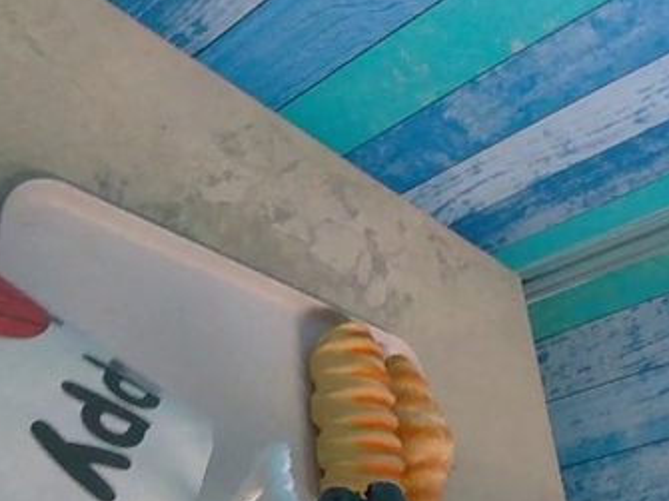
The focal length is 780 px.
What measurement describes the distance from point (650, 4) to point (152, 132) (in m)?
0.410

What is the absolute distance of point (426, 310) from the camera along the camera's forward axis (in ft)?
2.412

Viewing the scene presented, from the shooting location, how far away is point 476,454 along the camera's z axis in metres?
0.709

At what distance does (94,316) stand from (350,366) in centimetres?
18.6

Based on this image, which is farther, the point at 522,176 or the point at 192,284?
the point at 522,176

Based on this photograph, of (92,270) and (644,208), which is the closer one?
(92,270)

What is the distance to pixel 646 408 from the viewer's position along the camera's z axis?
33.93 inches

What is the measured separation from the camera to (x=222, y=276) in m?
0.524

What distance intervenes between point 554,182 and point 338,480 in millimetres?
458

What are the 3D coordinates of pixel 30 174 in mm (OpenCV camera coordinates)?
(-168, -42, 435)

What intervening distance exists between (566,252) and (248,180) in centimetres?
51.3

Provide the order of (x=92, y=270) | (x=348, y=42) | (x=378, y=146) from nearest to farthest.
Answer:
(x=92, y=270), (x=348, y=42), (x=378, y=146)

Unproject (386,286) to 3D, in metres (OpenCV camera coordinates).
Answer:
(0.047, 0.032, 0.695)

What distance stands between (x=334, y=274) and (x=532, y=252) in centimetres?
40.4

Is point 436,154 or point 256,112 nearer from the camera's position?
point 256,112

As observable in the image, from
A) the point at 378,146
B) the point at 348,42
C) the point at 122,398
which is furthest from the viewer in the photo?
the point at 378,146

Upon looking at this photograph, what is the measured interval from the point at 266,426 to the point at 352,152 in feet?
1.084

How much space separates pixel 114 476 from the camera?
0.140 metres

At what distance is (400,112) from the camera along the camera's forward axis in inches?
28.04

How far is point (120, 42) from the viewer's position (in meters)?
0.536

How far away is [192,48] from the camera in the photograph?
619 millimetres

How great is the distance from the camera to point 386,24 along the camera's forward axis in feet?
2.035

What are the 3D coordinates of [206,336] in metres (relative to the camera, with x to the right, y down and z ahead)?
(-0.080, 0.054, 0.493)
